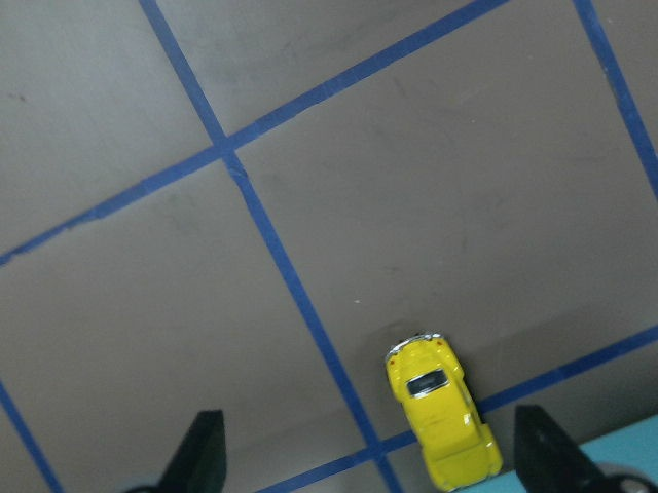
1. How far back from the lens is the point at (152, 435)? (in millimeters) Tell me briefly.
Roughly 352 mm from the viewpoint.
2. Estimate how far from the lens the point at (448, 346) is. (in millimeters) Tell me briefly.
Roughly 313 mm from the viewpoint.
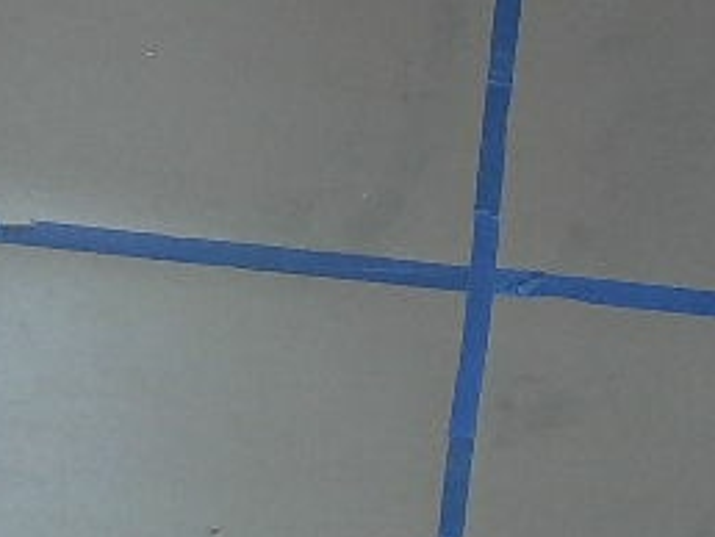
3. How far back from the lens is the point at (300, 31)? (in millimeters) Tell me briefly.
Roughly 498 mm from the viewpoint.
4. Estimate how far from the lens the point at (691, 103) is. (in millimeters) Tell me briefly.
Roughly 491 mm from the viewpoint.
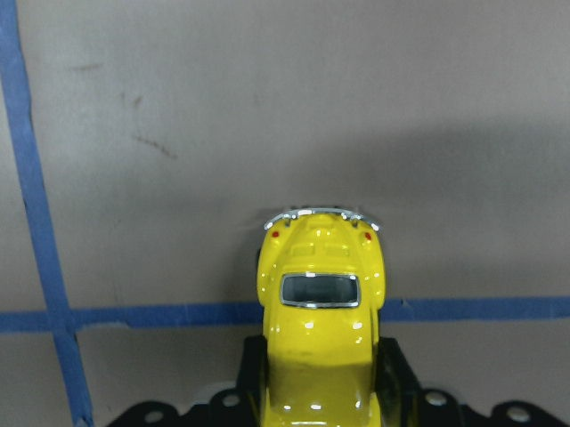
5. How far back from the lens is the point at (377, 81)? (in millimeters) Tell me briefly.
Roughly 142 mm from the viewpoint.
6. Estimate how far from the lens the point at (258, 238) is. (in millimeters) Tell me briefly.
Roughly 158 mm from the viewpoint.
